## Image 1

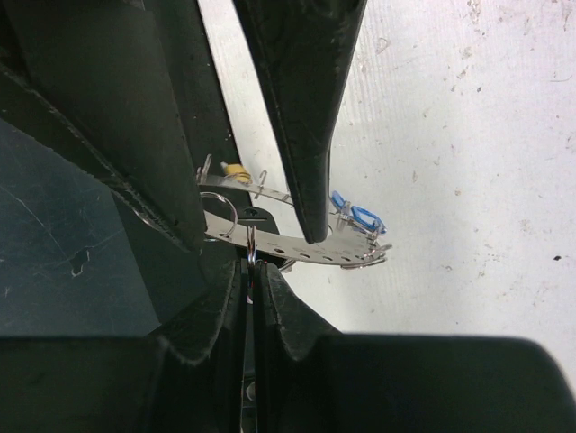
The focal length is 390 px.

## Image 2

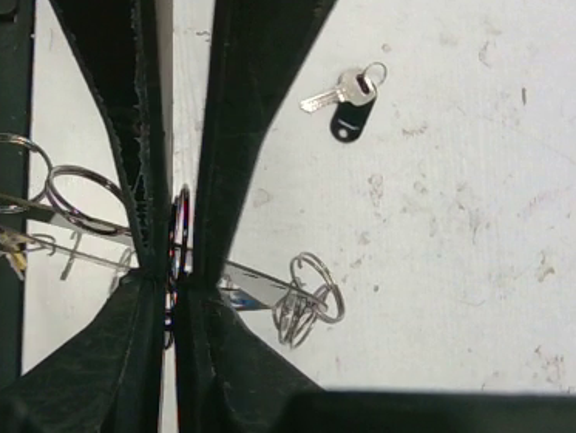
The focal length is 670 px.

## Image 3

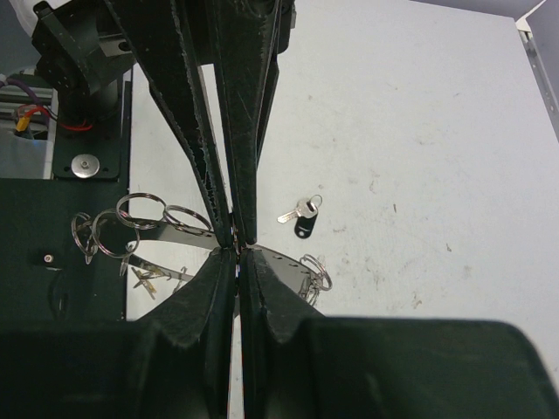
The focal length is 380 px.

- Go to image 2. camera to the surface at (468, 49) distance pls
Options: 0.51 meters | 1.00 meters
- 0.51 meters
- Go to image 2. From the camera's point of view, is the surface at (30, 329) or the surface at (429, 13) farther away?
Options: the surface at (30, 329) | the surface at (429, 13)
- the surface at (429, 13)
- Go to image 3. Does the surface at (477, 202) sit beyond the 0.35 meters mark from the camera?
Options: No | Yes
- Yes
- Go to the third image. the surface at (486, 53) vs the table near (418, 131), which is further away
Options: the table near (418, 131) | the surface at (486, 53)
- the surface at (486, 53)
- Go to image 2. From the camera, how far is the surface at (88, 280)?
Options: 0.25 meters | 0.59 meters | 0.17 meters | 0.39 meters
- 0.39 meters
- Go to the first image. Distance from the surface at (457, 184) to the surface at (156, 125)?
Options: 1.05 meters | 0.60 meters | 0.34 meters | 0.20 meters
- 0.34 meters
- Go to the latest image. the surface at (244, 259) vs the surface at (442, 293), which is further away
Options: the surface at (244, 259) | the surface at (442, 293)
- the surface at (442, 293)
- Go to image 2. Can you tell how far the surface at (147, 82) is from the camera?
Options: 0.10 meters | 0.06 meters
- 0.10 meters
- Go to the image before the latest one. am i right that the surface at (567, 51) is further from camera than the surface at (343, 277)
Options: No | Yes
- Yes
